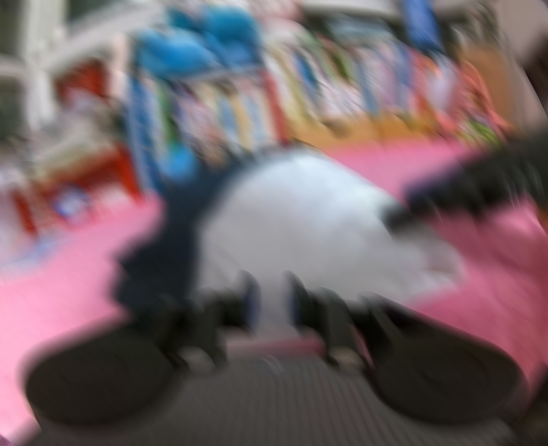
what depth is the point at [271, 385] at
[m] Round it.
0.05 meters

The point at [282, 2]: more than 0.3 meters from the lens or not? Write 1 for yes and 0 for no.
1

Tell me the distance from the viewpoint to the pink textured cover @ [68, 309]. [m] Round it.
0.19 meters

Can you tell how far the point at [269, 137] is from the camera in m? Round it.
0.59 meters

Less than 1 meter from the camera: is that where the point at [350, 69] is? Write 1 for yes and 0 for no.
1

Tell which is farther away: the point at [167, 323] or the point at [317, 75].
the point at [317, 75]

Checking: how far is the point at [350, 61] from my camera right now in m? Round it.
0.59 meters

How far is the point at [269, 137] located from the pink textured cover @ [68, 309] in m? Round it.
0.53 meters

